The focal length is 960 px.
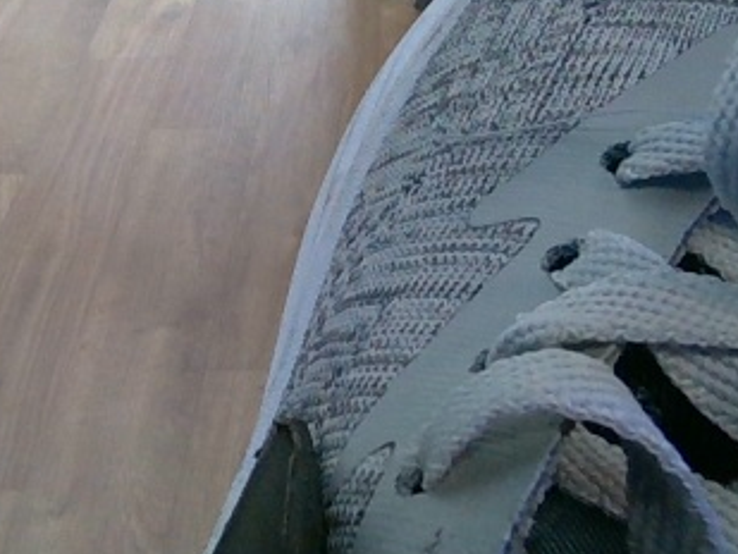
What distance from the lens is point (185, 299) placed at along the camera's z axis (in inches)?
30.79

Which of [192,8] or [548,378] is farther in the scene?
[192,8]

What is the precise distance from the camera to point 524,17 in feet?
0.412

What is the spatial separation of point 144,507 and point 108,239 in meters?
0.272

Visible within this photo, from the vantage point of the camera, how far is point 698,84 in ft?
0.353

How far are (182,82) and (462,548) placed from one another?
0.972m

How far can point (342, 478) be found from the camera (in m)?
0.084

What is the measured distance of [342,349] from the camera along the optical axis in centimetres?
10.0

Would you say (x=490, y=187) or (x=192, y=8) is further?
(x=192, y=8)

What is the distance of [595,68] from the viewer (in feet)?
0.374

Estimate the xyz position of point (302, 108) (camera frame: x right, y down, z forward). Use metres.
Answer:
(-0.068, -0.169, 0.951)

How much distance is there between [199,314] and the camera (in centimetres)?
77.2

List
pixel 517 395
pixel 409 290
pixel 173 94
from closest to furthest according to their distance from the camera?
pixel 517 395
pixel 409 290
pixel 173 94

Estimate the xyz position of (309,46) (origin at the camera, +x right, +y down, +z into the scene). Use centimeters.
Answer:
(-6.6, -25.0, 103.0)

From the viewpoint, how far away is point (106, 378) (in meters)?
0.729

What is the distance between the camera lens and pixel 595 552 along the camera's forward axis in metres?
0.084

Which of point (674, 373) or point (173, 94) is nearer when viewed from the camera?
point (674, 373)

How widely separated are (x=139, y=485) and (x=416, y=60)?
586 millimetres

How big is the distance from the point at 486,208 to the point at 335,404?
0.028 metres

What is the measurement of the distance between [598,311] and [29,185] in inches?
34.63

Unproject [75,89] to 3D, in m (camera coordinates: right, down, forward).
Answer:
(-0.320, -0.205, 1.002)

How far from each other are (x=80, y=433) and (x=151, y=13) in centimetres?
60.0

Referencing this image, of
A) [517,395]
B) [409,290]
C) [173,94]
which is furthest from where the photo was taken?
[173,94]
